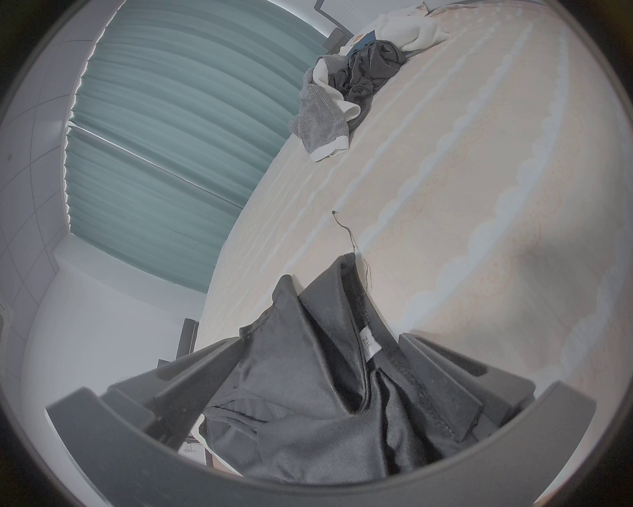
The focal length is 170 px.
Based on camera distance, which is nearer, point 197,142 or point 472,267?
point 472,267

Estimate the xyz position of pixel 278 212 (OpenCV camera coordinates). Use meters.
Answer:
(-0.093, -0.100, 0.406)

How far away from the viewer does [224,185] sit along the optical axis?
1460 mm

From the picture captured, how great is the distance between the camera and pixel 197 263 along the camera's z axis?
1.99 meters

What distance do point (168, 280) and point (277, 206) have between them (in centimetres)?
263.4

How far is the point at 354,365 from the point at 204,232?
6.946 ft

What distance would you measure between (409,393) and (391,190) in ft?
0.52

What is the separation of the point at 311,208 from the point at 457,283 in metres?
0.22

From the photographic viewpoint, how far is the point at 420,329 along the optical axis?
8.8cm

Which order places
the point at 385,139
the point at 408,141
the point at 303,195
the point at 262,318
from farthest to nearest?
the point at 303,195
the point at 262,318
the point at 385,139
the point at 408,141

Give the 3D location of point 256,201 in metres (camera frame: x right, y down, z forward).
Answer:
(-0.304, -0.263, 0.815)

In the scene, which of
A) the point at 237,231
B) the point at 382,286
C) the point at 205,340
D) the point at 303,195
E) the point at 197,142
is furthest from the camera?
the point at 197,142

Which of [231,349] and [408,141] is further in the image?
[408,141]

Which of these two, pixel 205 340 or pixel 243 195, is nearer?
pixel 205 340

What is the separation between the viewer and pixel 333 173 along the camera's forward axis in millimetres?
256

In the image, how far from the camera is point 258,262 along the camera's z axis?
1.227 feet

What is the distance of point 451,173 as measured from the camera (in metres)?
0.10

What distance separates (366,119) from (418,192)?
0.718ft

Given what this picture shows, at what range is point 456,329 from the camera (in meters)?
0.07

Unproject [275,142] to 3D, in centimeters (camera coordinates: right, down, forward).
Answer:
(-35.5, -96.8, 131.6)

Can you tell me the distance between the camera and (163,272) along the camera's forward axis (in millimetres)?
1893

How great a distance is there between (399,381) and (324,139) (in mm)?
352

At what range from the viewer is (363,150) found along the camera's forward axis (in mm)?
214
